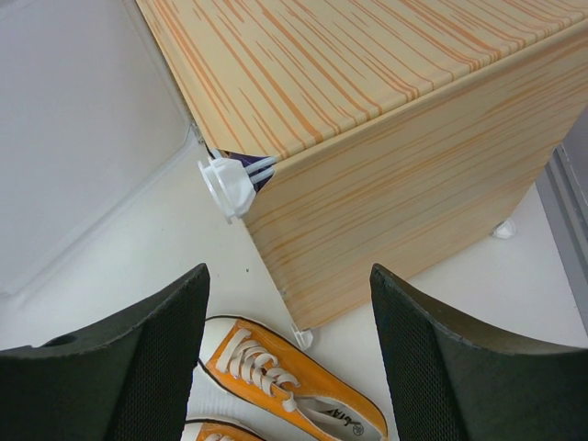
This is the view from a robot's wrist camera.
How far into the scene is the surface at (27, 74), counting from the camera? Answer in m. 0.426 metres or so.
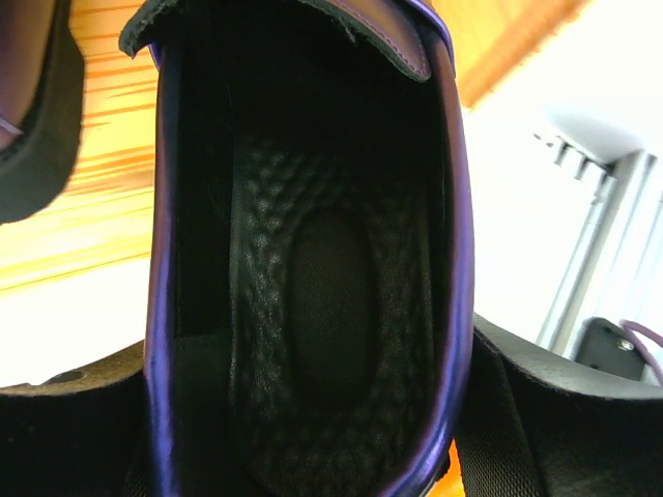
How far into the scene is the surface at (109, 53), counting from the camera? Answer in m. 0.185 metres or so.
